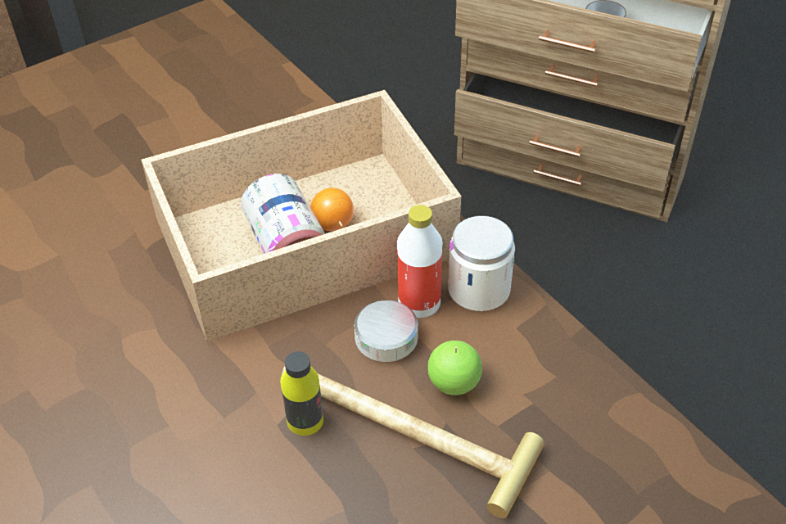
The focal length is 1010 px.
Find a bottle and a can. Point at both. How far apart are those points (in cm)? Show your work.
Bottle: at (420, 263), depth ≈ 130.9 cm
Can: at (386, 331), depth ≈ 133.0 cm
Difference across the image ≈ 10.0 cm
Depth difference = 133.0 − 130.9 = 2.1 cm
Distance = √(difference across the image² + depth difference²) = √(10.0² + 2.1²) = 10.2 cm
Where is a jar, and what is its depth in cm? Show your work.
Position in the image: (481, 263)
Opposite edges: (479, 310), (483, 216)
Span in pixels = √((483 − 479)² + (310 − 216)²) = 94 px
True span ≈ 12.9 cm
Distance = focal length × true span ÷ span in pixels = 1010 × 12.9 ÷ 94 = 138.6 cm
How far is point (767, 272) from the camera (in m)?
2.513
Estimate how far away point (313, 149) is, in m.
1.551
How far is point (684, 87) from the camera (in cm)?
221.0
